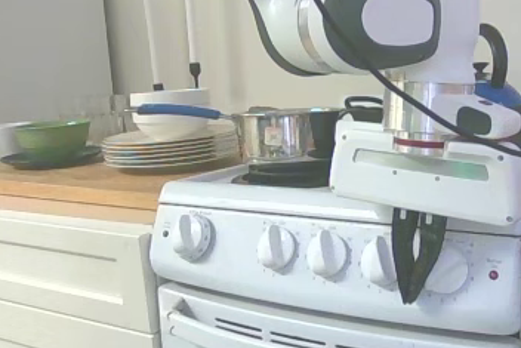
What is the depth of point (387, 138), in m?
0.575
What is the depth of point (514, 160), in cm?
51.1
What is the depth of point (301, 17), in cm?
50.0
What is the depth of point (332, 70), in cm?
51.2
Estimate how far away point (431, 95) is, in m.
0.524
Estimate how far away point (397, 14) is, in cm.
47.4
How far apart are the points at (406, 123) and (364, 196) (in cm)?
10.0
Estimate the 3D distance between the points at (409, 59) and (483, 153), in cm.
10.7
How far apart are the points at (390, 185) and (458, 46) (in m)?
0.150
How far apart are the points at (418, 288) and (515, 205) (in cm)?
13.5
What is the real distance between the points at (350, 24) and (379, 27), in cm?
2.5
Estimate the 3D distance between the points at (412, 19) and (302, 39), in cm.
9.6
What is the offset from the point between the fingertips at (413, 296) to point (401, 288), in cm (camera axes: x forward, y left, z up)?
-0.6, 1.3, 1.0
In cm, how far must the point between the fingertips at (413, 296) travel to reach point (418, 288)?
2.0
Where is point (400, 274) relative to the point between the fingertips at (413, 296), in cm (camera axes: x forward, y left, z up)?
-0.6, 1.4, 2.4
